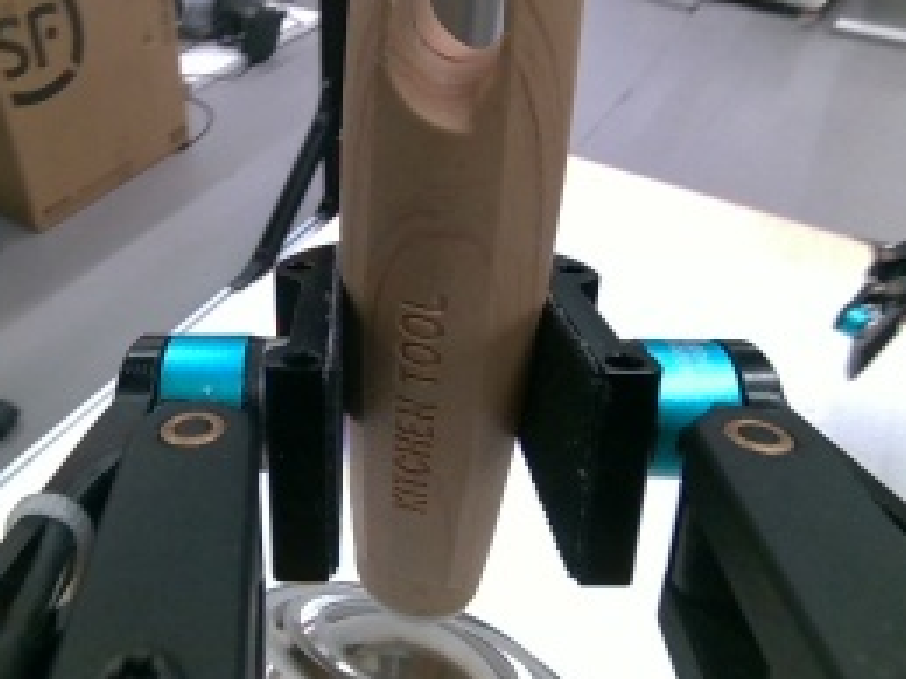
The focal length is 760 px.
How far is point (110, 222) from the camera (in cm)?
180.8
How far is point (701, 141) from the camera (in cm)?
211.9
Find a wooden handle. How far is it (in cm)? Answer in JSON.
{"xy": [456, 106], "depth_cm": 7.7}
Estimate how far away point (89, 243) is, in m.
1.740
